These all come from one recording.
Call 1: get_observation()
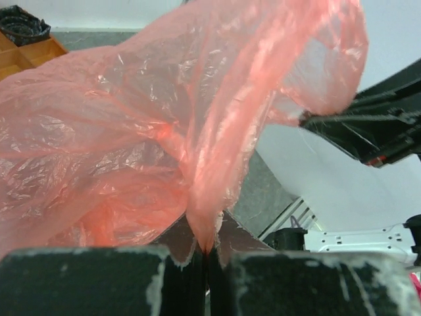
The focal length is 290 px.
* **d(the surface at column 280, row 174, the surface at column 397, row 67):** 43.7 centimetres
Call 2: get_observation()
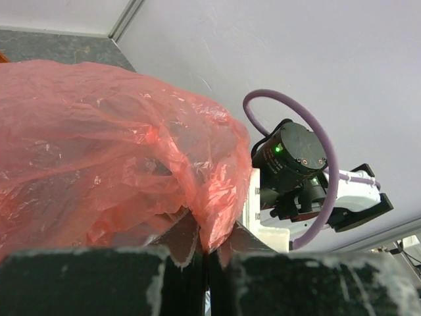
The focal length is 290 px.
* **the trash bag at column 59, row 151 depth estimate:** 16.5 centimetres
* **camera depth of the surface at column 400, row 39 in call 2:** 64.6 centimetres
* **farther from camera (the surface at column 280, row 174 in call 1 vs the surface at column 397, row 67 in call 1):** the surface at column 280, row 174 in call 1
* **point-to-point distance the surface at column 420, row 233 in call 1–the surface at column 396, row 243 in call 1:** 4.6 centimetres
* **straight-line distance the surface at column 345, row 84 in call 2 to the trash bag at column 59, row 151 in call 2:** 73.2 centimetres
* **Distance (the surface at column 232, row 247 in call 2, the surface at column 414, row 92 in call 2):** 77.5 centimetres
